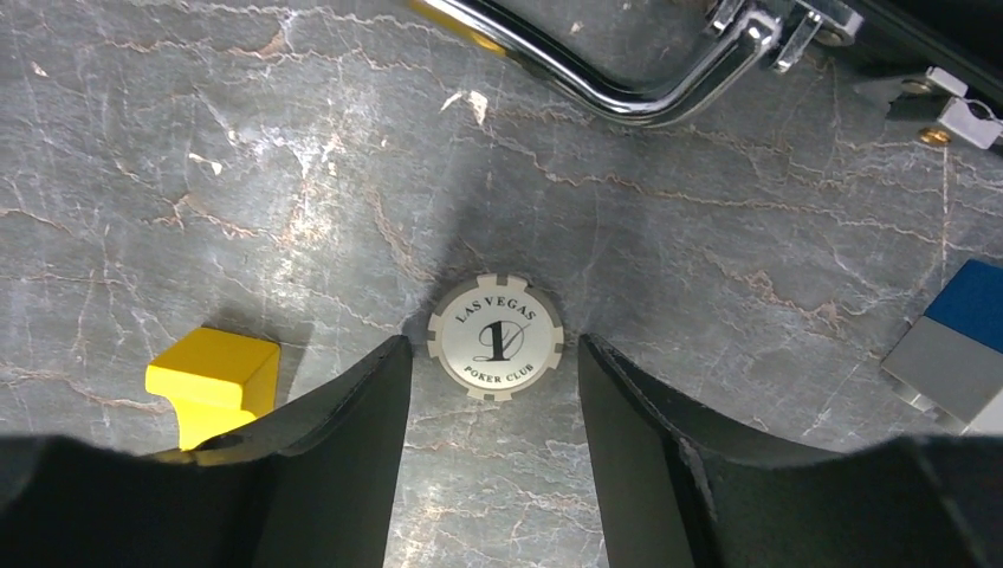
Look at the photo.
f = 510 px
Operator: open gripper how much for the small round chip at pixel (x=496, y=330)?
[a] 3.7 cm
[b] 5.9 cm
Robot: a
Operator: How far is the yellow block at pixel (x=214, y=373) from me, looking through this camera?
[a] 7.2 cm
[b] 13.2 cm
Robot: b
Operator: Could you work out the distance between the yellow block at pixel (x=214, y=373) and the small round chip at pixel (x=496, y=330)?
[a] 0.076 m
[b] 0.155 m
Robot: a
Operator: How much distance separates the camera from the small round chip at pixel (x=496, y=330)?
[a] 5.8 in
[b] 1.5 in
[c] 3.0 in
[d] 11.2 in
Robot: a
